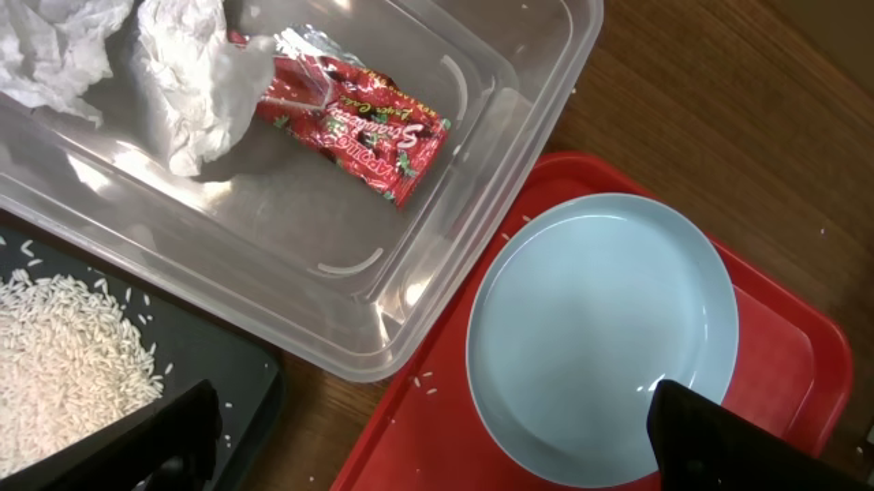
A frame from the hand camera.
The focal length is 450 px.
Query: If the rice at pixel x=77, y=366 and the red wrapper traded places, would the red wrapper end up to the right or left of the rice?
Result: Left.
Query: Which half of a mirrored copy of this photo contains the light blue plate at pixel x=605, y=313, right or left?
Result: Left.
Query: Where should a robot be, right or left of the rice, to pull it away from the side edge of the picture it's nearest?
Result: Right.
